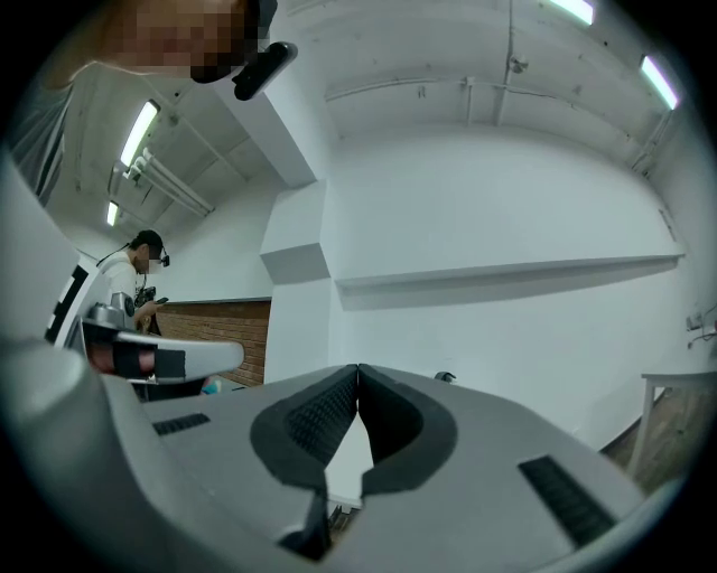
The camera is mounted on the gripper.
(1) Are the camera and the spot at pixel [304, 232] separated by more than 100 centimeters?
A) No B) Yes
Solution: A)
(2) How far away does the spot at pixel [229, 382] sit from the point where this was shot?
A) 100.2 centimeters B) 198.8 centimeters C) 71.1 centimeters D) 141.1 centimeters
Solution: A)
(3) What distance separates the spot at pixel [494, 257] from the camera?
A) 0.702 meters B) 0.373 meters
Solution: A)
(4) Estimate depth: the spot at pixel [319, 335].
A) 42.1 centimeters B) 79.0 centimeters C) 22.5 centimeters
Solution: B)
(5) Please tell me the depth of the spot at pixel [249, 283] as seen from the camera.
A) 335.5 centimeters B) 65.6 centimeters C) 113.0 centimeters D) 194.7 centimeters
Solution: C)
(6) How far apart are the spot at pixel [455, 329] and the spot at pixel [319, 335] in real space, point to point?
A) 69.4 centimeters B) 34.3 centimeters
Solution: A)
